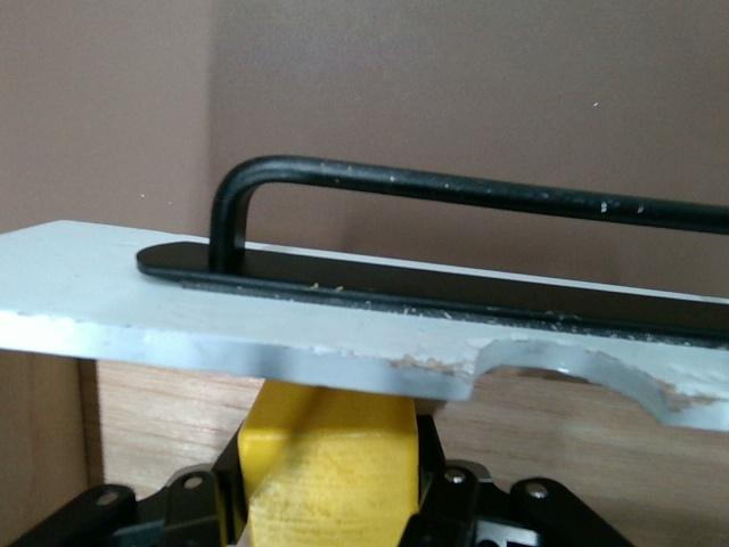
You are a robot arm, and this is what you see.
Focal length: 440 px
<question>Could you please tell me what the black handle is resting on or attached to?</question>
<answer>The black handle is on a white board with a chipped edge.</answer>
<question>distance camera pixel (351, 71)
Don't use digits.</question>
<answer>two hundred forty millimetres</answer>
<question>Is the block located at (330, 460) farther from the camera than pixel (496, 144)?</question>
<answer>no</answer>
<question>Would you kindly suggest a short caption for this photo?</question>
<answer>Black handle on a chipped white board</answer>
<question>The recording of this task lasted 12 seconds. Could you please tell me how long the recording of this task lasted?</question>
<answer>The recording lasted 12 seconds.</answer>
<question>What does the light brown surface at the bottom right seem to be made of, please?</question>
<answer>Wood, or a wood-look material</answer>
